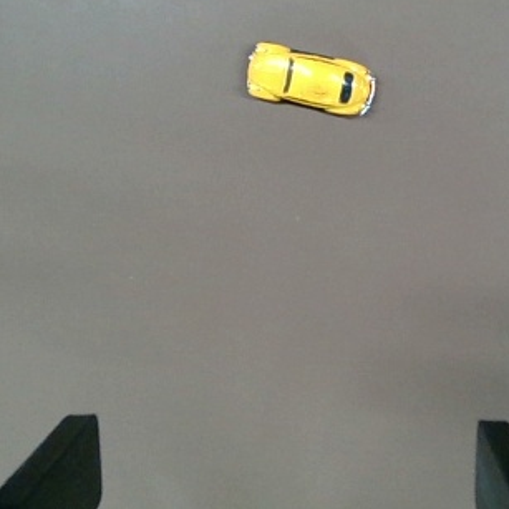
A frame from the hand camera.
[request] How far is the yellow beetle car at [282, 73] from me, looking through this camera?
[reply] About 0.536 m.
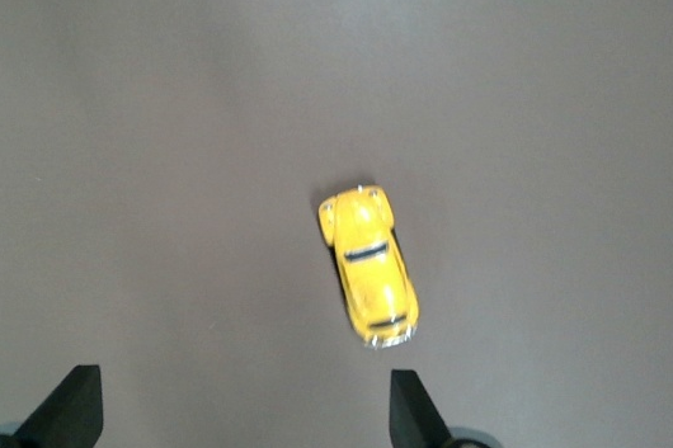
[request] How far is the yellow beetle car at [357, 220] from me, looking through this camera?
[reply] About 0.311 m.
